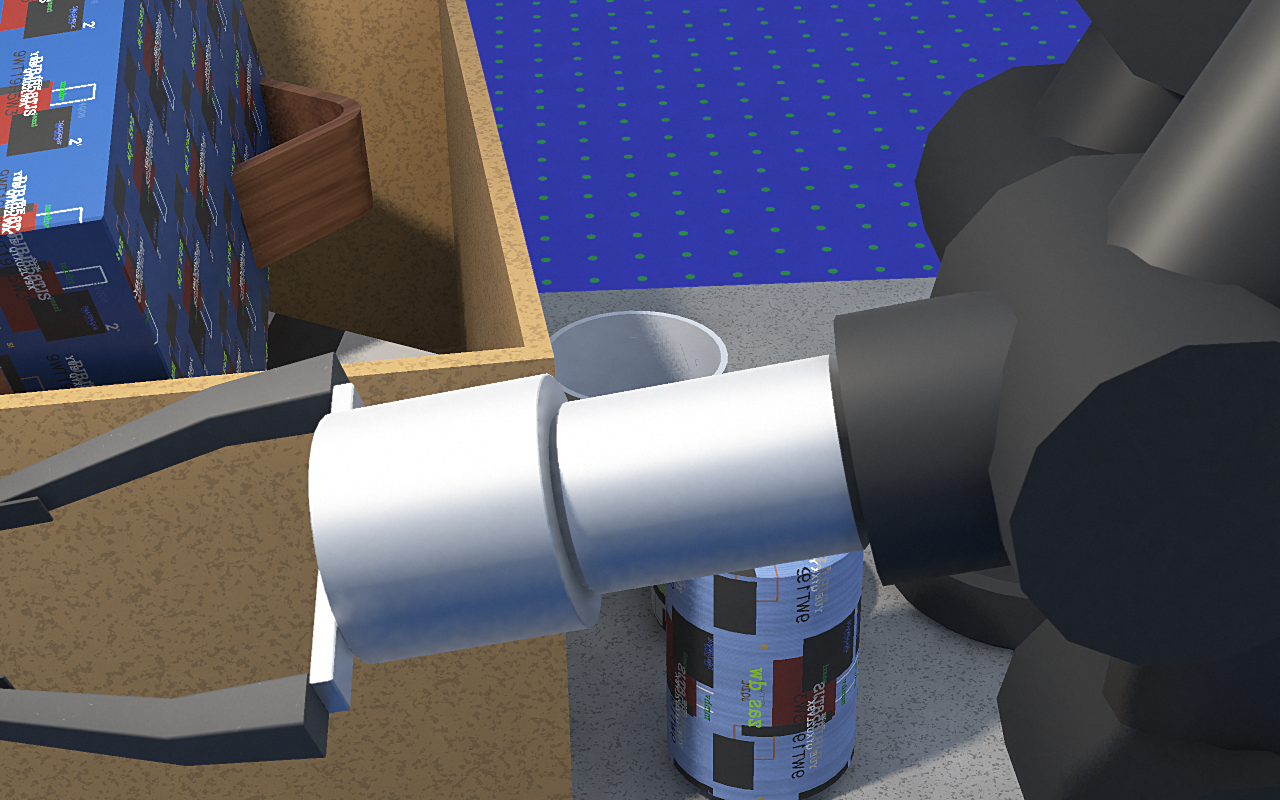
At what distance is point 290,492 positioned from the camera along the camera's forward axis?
0.72 metres

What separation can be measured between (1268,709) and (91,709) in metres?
0.31

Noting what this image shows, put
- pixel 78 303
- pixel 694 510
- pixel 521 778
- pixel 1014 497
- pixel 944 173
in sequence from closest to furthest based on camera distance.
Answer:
1. pixel 1014 497
2. pixel 694 510
3. pixel 78 303
4. pixel 521 778
5. pixel 944 173

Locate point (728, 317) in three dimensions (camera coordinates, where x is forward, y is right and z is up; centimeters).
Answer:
(118.1, 4.8, 4.5)

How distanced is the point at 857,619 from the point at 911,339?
0.33 m

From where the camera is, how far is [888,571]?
52.1 cm

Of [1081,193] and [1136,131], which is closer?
[1081,193]

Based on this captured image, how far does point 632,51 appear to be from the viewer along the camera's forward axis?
3.27m

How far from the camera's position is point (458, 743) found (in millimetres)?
787

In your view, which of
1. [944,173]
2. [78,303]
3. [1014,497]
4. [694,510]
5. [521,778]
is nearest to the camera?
[1014,497]

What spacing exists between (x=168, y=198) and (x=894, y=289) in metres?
0.55

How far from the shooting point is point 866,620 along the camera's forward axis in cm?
94.8

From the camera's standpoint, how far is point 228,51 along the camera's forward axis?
0.90m

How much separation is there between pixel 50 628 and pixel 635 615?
0.30m

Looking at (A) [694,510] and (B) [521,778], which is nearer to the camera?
(A) [694,510]

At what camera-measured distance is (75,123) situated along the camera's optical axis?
2.259 feet

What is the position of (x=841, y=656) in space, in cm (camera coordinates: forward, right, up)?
(81.8, 7.6, -9.7)

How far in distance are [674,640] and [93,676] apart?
216mm

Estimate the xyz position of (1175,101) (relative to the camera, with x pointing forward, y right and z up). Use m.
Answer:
(0.826, 0.204, 0.113)

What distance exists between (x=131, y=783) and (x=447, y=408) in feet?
0.99

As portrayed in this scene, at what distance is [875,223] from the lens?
277.5 centimetres

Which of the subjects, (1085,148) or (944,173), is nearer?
(1085,148)

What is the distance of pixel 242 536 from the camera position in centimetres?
72.6
